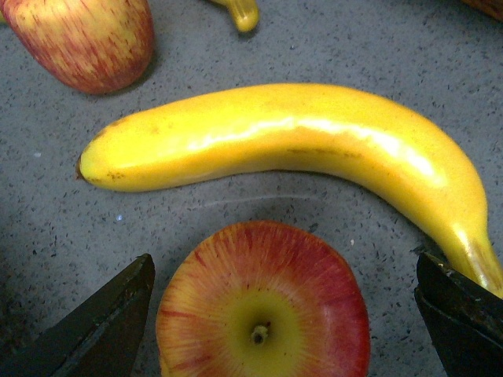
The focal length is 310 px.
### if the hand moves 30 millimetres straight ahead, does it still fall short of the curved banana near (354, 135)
Yes.

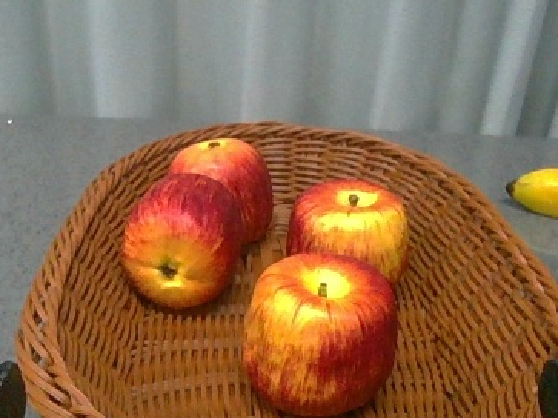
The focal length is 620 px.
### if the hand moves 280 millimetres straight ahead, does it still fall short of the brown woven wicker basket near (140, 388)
No.

